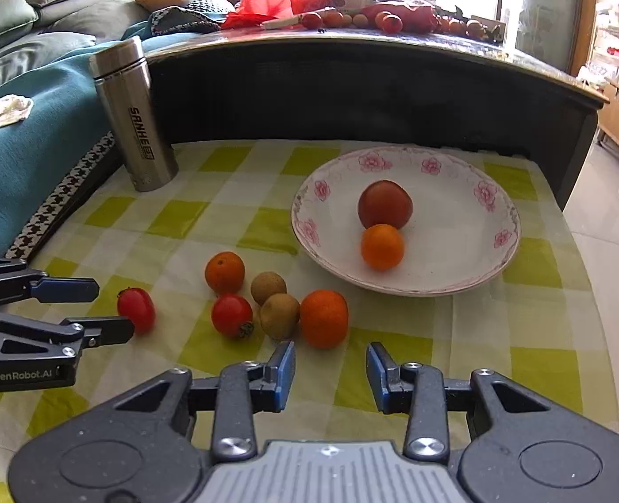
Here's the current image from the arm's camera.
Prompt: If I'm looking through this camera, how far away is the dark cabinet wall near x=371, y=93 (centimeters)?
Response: about 34.1 centimeters

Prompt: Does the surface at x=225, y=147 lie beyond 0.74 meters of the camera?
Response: no

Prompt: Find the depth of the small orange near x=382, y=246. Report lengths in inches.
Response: about 8.8 inches

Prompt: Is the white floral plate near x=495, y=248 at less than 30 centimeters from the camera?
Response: yes

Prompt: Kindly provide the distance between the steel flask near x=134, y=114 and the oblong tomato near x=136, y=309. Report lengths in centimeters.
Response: about 22.3 centimeters

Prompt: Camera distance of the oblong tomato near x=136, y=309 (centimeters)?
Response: about 21.9 centimeters

